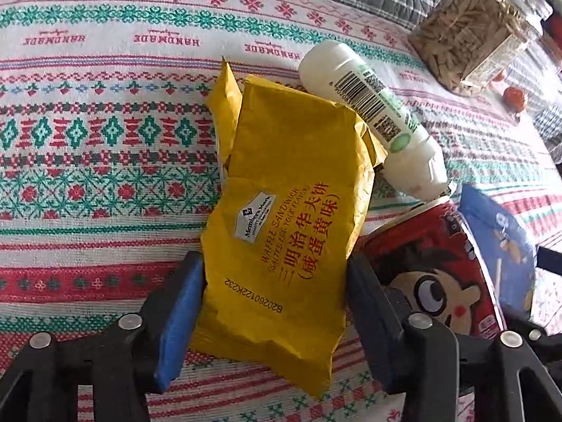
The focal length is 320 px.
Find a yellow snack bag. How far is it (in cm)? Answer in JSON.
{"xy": [287, 221], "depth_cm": 10.8}
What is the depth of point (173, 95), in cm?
15.5
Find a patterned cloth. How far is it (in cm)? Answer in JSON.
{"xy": [52, 149], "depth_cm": 11.5}
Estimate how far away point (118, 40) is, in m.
0.156
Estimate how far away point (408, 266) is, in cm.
12.0
